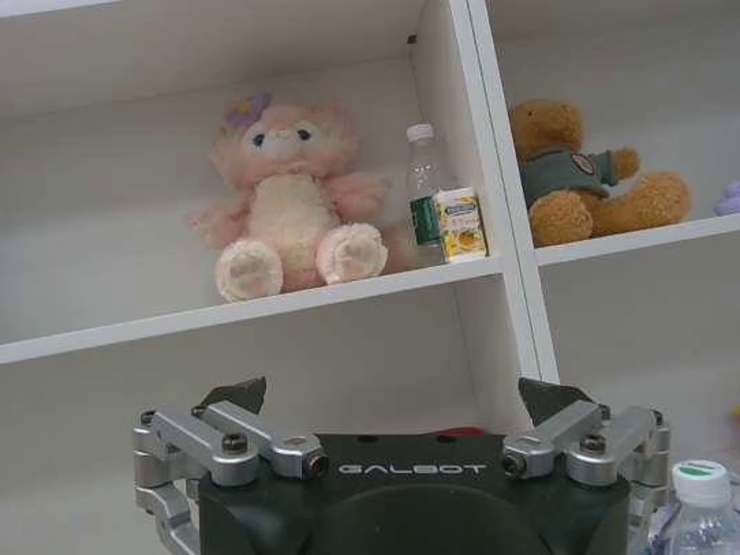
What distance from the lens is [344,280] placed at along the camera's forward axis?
1.867 feet

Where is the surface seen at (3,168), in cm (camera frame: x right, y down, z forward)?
(-52.4, -15.6, 75.4)

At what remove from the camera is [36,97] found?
2.319ft

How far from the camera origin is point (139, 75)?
0.70m

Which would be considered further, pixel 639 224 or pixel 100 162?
pixel 100 162

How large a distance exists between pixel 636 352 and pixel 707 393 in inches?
4.98

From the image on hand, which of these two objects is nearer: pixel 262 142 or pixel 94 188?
pixel 262 142

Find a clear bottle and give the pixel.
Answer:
(709,536)

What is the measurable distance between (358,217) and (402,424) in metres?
0.31

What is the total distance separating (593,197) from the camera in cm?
67.6

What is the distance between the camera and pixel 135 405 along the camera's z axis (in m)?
0.76

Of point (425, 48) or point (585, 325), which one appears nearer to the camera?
point (425, 48)

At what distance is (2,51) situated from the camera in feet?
1.91

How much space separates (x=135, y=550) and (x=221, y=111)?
0.64 meters

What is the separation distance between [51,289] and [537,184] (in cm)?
68.3

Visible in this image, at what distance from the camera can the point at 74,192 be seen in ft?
2.49

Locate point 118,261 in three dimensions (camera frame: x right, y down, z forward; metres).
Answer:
(-0.359, -0.023, 0.760)

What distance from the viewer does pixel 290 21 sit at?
0.63 metres
